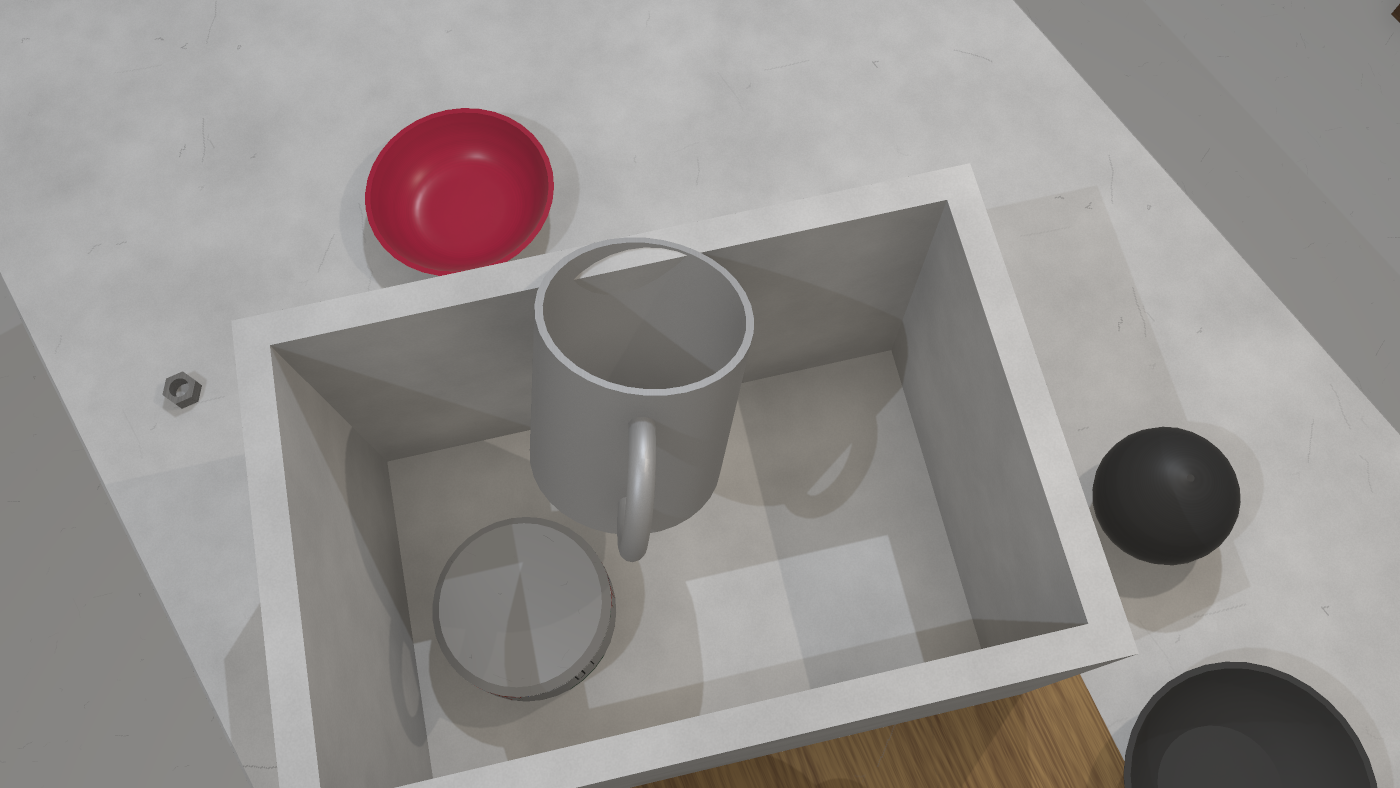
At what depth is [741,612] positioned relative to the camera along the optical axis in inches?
22.97

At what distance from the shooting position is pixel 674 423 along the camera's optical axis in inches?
16.81

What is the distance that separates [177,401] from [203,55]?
0.22 meters

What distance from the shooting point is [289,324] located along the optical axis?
1.501ft

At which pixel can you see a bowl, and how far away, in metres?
[459,191], 0.663 metres

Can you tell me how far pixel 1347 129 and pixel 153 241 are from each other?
64.05 inches

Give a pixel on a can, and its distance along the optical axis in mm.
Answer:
(524, 609), 551 mm

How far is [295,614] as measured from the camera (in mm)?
421

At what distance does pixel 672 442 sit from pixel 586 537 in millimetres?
177

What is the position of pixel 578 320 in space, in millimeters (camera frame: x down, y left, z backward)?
(-30, 50, -483)

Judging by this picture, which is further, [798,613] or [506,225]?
[506,225]

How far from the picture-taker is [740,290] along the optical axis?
1.485 ft

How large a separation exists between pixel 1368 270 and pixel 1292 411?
3.857 ft

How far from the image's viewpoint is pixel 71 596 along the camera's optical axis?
1.50 metres

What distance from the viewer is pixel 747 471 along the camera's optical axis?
607 millimetres

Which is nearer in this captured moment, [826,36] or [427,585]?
[427,585]

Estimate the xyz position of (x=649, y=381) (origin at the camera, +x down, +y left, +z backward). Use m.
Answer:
(-0.006, 0.023, -0.524)

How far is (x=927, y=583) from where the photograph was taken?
58.6cm

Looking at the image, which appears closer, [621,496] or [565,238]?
[621,496]
